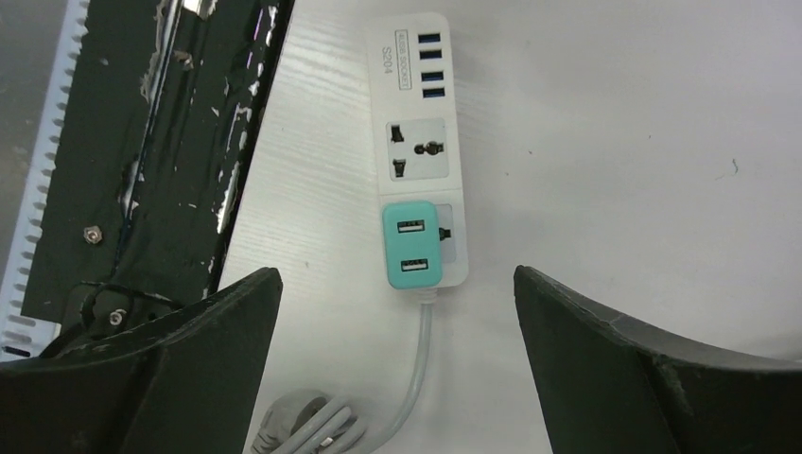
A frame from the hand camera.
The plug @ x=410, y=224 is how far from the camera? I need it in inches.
around 7.4 in
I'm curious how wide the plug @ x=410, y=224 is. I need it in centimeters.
around 2.5 cm
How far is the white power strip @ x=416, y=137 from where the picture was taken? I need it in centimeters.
around 23.3 cm
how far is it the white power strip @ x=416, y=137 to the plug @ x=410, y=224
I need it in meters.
around 0.067 m
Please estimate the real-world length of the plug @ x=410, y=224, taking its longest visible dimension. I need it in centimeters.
around 4.0 cm
